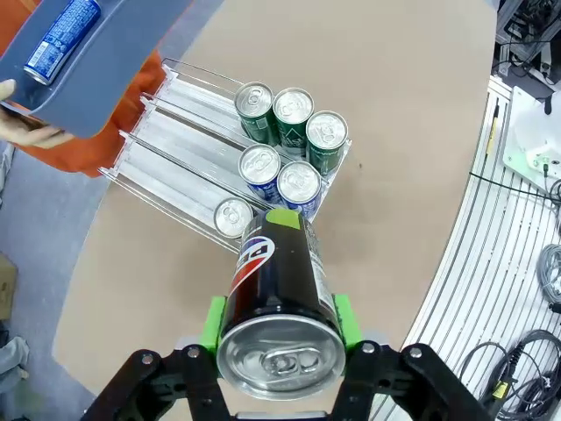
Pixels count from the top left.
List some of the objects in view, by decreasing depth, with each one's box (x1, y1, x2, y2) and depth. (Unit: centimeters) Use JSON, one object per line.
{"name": "metal wire rack", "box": [372, 77, 561, 420], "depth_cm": 58.4}
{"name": "white plastic device", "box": [503, 87, 561, 190], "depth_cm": 56.7}
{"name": "metal wire rack", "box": [101, 59, 352, 253], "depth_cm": 53.1}
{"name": "green soda can", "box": [234, 82, 279, 146], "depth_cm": 38.9}
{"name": "silver can", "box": [214, 197, 254, 239], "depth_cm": 38.7}
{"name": "green soda can", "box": [273, 88, 314, 157], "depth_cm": 38.3}
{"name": "blue soda can", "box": [238, 144, 281, 203], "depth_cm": 37.6}
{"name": "green soda can", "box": [306, 111, 348, 176], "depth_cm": 37.5}
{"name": "blue soda can", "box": [277, 161, 322, 219], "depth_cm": 36.9}
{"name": "blue soda can", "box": [24, 0, 101, 85], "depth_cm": 30.7}
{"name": "silver can", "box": [217, 314, 345, 400], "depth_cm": 10.9}

